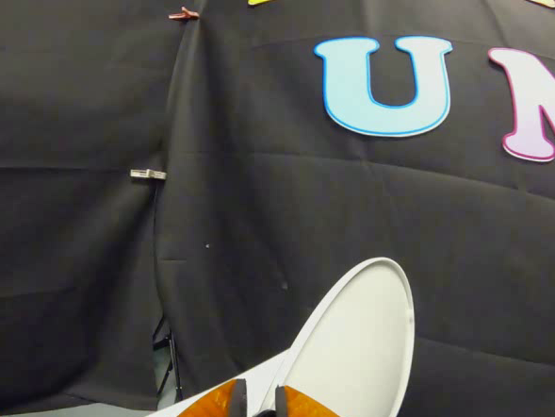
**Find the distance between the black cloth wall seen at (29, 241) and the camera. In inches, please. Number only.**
26.0

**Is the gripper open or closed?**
Mostly closed

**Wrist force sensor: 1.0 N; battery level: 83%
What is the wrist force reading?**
1.0 N

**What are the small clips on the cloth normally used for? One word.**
Fastening

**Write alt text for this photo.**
A gripper with orange fingertips near a white rounded object, in front of a black cloth with colorful letters.

